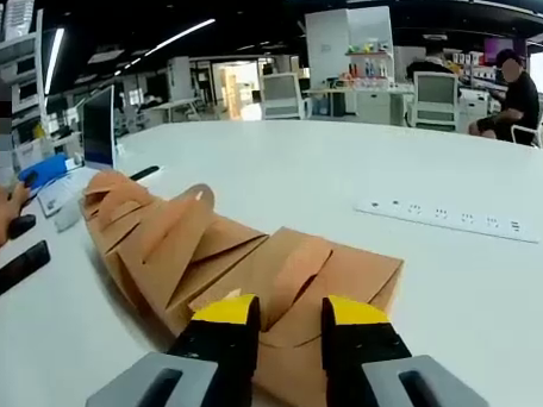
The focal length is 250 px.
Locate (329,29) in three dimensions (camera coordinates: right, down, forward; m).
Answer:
(1.145, -3.578, 4.154)

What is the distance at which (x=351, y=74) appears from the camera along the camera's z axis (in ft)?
10.619

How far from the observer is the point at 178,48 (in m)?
4.674

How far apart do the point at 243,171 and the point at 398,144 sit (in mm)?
418

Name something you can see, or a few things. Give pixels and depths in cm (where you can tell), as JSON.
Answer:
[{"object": "white power strip", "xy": [447, 223], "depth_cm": 28.2}, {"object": "laptop", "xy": [101, 129], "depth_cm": 60.7}, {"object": "phone", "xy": [20, 269]}, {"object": "white table", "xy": [523, 311]}]

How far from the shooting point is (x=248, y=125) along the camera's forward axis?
105.7cm

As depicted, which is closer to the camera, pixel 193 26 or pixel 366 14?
pixel 366 14

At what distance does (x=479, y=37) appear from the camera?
123.84 inches

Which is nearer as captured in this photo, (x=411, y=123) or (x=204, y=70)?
(x=411, y=123)

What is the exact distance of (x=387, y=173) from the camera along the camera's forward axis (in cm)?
45.0

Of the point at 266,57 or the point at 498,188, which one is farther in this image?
the point at 266,57

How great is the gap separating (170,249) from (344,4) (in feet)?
18.618

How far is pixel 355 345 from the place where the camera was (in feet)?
0.233

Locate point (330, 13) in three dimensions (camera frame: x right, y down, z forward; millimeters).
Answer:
(1159, -3892, 3970)

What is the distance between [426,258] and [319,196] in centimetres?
20.5

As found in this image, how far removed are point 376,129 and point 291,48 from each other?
5238 mm

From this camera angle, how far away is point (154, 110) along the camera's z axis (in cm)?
465.0

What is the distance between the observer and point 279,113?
8.514ft
